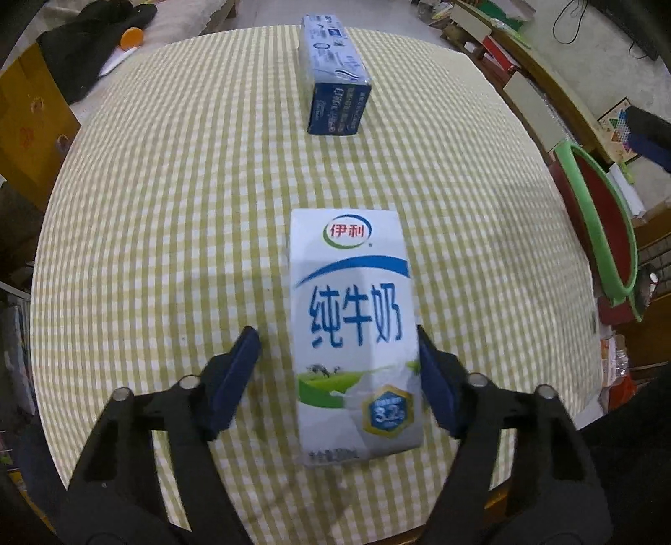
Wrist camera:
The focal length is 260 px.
depth of the checked worktop at 167,210: 13.8 cm
depth at the white milk carton at 355,336: 9.5 cm
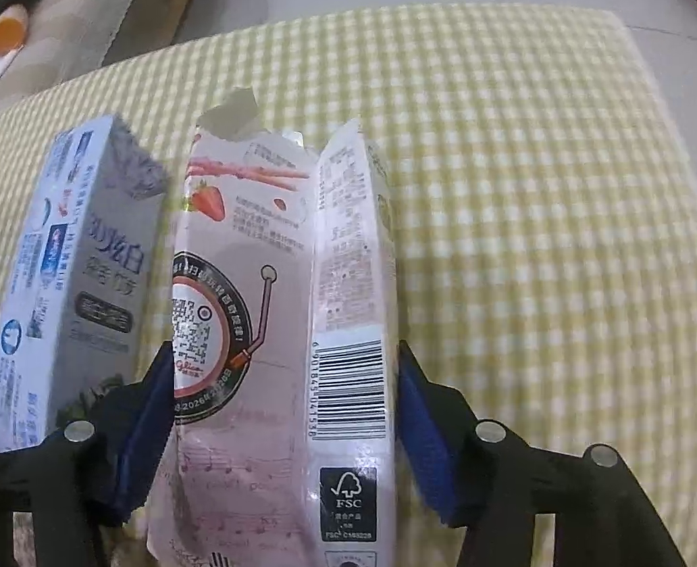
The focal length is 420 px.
depth of the blue-white toothpaste box at 72,293: 11.2 cm
depth at point 434,142: 16.3 cm
